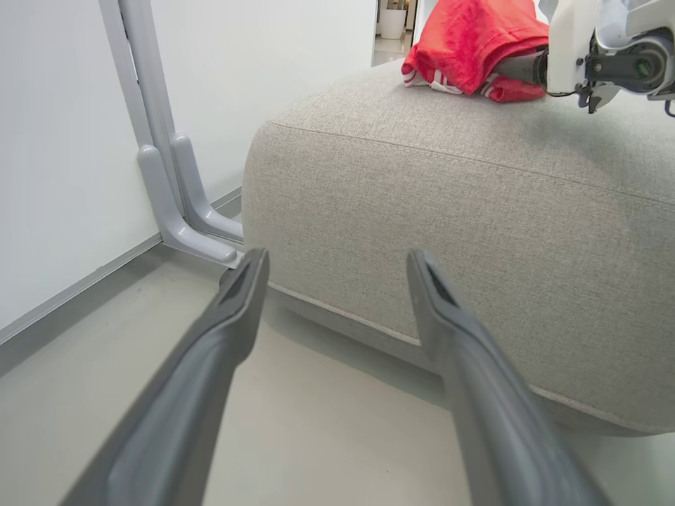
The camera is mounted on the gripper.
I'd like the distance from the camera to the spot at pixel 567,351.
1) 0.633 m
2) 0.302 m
2
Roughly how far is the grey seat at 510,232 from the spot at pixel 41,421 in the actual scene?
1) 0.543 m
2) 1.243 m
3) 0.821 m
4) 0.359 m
1
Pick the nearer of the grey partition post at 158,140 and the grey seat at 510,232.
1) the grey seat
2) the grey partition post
1
